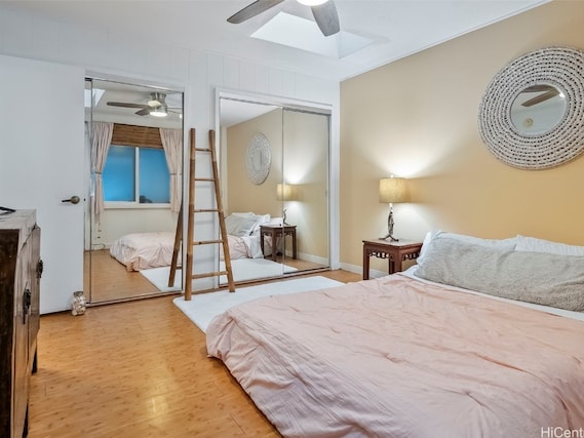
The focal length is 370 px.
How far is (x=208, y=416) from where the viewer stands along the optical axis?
1691mm

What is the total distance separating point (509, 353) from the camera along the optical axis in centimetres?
140

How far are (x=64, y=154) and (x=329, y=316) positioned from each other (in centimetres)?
262

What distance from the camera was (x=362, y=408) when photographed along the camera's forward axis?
1175 mm

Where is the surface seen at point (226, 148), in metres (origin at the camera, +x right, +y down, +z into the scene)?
(-0.78, -0.85, 4.37)

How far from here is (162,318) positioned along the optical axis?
3.02 meters

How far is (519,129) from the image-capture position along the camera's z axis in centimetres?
286

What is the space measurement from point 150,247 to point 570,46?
13.1ft

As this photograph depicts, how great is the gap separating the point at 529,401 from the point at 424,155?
2.92 meters

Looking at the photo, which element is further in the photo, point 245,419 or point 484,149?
point 484,149

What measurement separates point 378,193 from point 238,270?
1904 mm

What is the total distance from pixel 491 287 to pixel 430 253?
551 mm

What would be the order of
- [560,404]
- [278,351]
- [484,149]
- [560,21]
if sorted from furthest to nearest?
[484,149] > [560,21] > [278,351] > [560,404]

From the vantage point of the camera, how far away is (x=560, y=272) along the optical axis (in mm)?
2122

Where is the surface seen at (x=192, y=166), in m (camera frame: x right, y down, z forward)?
(-1.00, -0.53, 3.69)

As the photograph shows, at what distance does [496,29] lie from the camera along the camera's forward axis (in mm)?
3045

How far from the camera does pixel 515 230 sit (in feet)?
9.74

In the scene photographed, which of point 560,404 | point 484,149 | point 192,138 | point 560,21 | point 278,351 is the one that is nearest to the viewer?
point 560,404

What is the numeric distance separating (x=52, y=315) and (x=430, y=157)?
3.70 meters

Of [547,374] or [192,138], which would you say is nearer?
[547,374]

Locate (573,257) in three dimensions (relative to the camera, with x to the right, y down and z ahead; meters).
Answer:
(1.69, 0.24, 2.18)

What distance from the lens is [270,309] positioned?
2058 millimetres

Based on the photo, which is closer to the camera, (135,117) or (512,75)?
(512,75)
